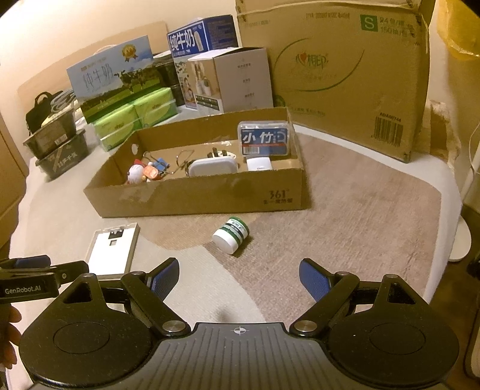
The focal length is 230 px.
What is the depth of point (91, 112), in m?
0.510
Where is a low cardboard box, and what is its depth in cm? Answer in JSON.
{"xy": [209, 195], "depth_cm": 27.7}
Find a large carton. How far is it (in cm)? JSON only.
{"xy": [335, 69], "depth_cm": 31.2}
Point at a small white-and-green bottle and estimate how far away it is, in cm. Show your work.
Pixel: (231, 234)
Edge pixels: (219, 247), (244, 222)
Apparent size = sqrt((244 - 219)**2 + (247 - 222)**2) = 35 px
True size ~ 4.0 cm
Distance = focal length * true size / apparent size = 230 * 4.0 / 35 = 26.3 cm
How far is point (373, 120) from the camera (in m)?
0.321
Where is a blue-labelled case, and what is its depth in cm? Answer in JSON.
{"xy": [265, 140], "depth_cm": 34.5}
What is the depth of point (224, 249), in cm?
24.9
